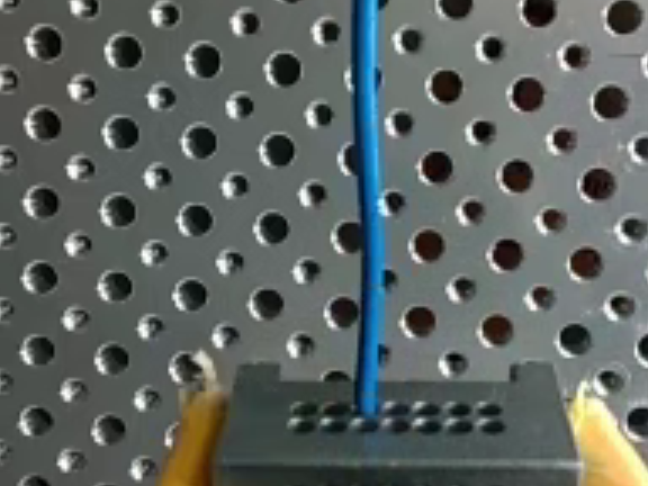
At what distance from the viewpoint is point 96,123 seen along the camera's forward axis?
0.263 metres

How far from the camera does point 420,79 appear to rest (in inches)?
9.84

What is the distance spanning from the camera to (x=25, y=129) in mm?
265

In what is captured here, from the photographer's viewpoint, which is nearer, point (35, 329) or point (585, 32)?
point (585, 32)

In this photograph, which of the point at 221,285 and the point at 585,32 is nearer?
the point at 585,32

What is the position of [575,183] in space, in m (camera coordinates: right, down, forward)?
(0.062, -0.015, 0.249)

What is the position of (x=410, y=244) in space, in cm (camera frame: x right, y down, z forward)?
(2.2, 0.0, 25.7)

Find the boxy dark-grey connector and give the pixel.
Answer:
[399,443]

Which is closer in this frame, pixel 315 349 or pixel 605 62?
pixel 605 62

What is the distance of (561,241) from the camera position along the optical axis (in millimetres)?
252

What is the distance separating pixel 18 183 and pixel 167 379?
6.3cm

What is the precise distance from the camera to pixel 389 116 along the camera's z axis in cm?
25.3

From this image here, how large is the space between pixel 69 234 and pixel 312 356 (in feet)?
0.231

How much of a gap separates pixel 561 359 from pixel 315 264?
0.069 meters

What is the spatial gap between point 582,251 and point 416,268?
43 millimetres

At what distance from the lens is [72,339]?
0.274 m

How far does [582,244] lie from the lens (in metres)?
0.252

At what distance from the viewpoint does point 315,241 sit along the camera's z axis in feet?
0.855
